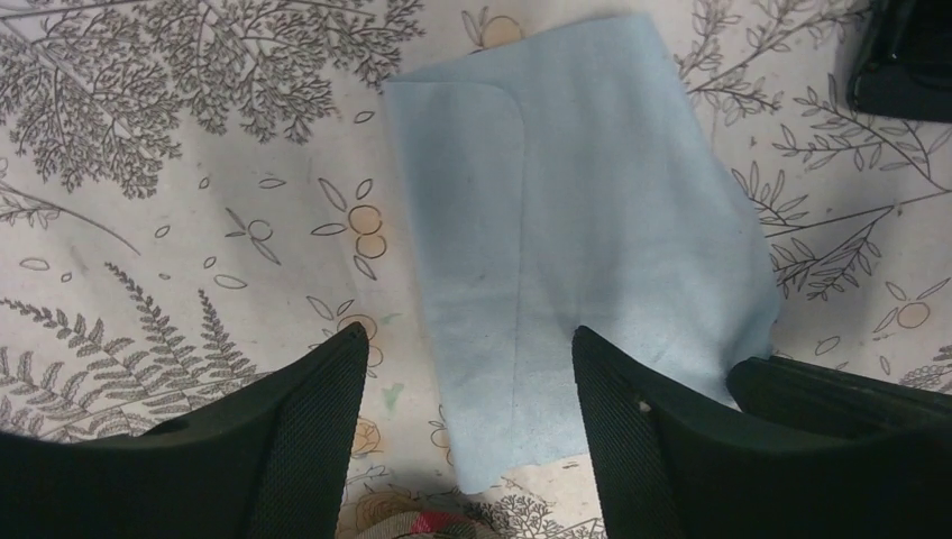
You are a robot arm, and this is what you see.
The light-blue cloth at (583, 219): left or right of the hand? Right
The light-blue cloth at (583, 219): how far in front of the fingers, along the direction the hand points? 1.9 centimeters
